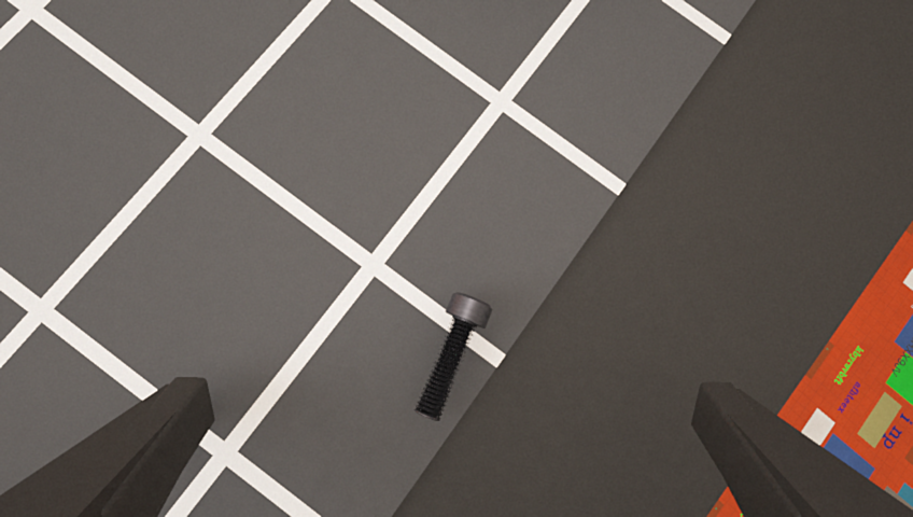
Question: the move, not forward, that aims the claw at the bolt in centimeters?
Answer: 0.1 to the left, 0.7 up

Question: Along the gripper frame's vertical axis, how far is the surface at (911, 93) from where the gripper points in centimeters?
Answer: 5.5 up

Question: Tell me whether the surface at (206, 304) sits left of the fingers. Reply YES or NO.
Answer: YES

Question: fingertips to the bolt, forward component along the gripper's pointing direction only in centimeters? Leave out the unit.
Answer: 0.5

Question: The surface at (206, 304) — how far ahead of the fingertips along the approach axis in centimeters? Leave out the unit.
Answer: 1.3

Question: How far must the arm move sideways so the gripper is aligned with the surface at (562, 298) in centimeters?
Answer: 2.5 to the right

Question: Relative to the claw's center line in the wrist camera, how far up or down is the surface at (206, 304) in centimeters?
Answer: 1.5 up

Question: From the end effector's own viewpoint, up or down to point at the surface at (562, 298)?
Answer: up

